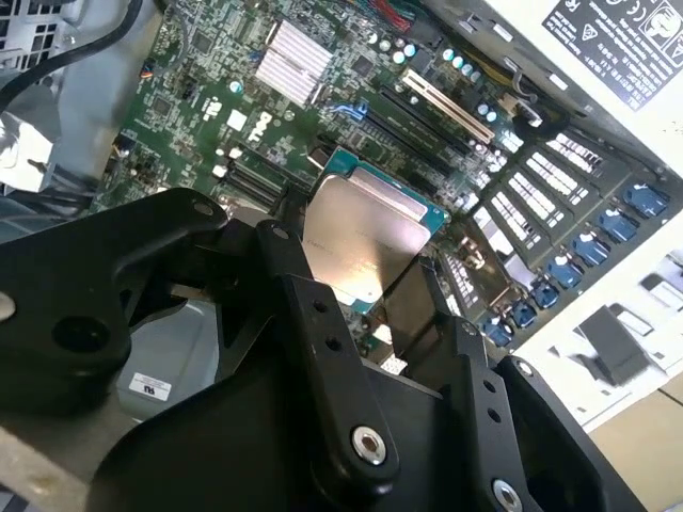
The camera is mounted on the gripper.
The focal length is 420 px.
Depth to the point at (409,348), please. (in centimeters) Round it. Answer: 13
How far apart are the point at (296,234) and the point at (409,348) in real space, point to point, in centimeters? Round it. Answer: 5
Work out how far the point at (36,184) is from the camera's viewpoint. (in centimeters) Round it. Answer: 27
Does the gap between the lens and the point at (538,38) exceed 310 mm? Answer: No
